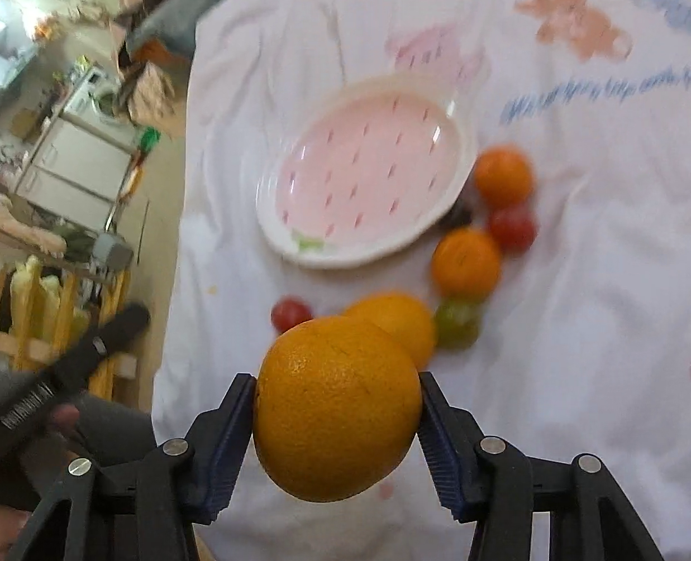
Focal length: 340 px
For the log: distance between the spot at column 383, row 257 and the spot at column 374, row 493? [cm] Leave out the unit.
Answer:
16.1
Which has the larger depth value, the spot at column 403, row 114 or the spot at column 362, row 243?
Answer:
spot at column 403, row 114
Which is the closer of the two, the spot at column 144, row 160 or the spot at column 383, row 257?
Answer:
spot at column 383, row 257
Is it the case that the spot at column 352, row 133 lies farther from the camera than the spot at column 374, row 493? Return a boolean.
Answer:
True
